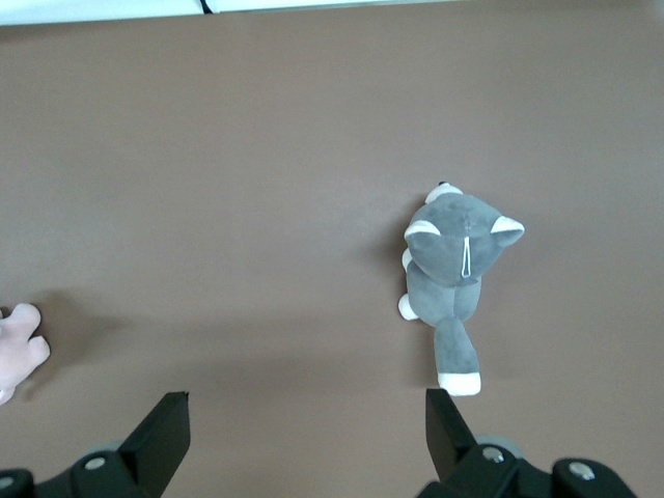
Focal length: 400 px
Where in the image do you see a grey-and-white husky plush, and how far from the camera (in centimeters)?
Answer: [451, 264], 47.6 centimetres
The spot at pixel [257, 438] is how far from the spot at pixel [0, 267]?
Answer: Around 47.7 centimetres.
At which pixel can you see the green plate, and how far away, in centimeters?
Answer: I can't tell, because I don't see any green plate.
